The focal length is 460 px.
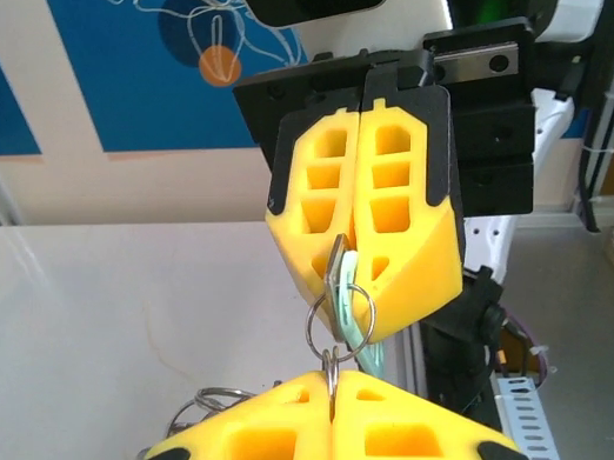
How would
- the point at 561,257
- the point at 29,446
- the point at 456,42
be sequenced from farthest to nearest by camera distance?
the point at 561,257, the point at 29,446, the point at 456,42

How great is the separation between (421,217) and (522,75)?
7.1 centimetres

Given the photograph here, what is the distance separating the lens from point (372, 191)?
12.3 centimetres

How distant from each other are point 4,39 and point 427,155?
79.2 centimetres

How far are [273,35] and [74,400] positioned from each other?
1.745 feet

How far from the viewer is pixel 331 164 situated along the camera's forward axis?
132 millimetres

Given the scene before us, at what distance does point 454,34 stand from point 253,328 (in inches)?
20.32

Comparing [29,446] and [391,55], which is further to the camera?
[29,446]

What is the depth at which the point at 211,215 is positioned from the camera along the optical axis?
0.848m

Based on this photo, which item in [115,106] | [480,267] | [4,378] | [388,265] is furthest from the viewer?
[115,106]

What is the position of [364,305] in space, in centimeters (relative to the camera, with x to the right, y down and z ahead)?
(1.4, 1.8, 11.1)

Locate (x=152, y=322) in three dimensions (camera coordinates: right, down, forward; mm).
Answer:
(-210, 126, 638)

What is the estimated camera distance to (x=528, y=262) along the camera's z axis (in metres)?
0.660

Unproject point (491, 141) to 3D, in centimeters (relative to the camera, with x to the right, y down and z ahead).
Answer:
(6.4, -3.1, 15.8)

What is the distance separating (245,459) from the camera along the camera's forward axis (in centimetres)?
7.4

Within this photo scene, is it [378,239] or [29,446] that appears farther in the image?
[29,446]

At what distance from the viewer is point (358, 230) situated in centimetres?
12.0

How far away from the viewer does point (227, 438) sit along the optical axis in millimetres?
69

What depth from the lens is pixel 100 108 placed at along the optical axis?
0.745m

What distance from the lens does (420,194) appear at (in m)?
0.117

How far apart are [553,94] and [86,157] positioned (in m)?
0.718

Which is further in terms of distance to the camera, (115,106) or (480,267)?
(115,106)

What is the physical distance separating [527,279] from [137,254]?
600mm
